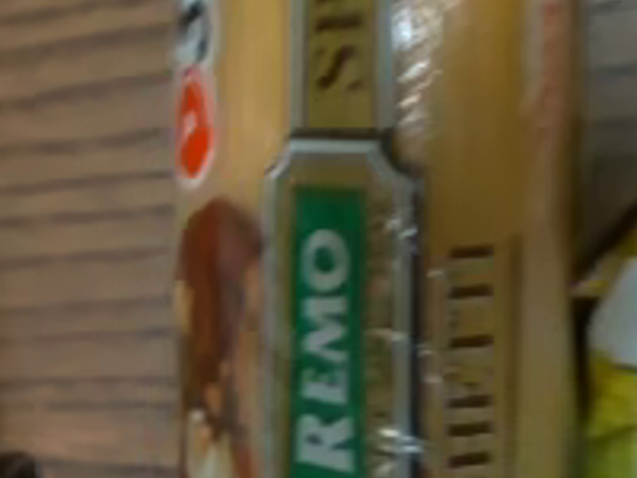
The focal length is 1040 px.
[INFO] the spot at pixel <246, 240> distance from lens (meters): 0.141
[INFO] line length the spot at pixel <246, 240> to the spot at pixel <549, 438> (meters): 0.048
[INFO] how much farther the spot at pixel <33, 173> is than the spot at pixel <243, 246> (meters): 0.060
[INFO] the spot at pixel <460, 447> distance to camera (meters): 0.131
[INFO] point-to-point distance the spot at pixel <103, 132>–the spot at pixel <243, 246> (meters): 0.067
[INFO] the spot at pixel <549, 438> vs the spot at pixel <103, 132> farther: spot at pixel <103, 132>
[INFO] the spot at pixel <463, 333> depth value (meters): 0.129
